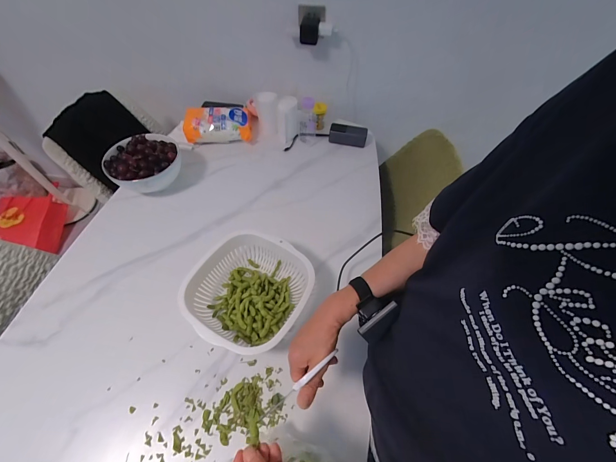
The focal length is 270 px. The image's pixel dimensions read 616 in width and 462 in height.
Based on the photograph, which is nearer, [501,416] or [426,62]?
[501,416]

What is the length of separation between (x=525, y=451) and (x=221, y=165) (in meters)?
0.919

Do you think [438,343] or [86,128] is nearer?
[438,343]

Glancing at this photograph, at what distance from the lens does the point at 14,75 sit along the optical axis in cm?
123.1

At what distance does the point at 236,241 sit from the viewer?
0.645 metres

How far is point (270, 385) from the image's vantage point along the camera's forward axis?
1.755ft

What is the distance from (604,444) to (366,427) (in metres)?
0.421

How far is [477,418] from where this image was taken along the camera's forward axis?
222 millimetres

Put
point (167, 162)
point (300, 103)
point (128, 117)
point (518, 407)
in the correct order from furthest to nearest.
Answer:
point (128, 117), point (300, 103), point (167, 162), point (518, 407)

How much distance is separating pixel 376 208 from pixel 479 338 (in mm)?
610

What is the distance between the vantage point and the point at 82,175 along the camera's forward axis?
851mm

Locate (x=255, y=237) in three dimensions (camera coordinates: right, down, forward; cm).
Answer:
(-12.6, 1.6, 64.7)

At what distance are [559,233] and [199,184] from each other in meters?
0.868

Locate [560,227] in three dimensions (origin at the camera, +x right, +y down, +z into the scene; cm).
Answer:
(18.6, -0.3, 20.1)

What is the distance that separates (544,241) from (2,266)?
1.080 meters

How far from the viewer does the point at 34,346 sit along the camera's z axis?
0.559 metres

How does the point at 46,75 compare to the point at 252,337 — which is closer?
the point at 252,337

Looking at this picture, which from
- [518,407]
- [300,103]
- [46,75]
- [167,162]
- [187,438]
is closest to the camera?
[518,407]

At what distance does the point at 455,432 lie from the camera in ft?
0.771

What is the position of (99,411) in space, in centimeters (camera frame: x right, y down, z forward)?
(-38.5, 33.4, 50.2)

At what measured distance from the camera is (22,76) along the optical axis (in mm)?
1241

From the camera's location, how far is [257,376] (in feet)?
1.781

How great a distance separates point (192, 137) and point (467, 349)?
0.965 m
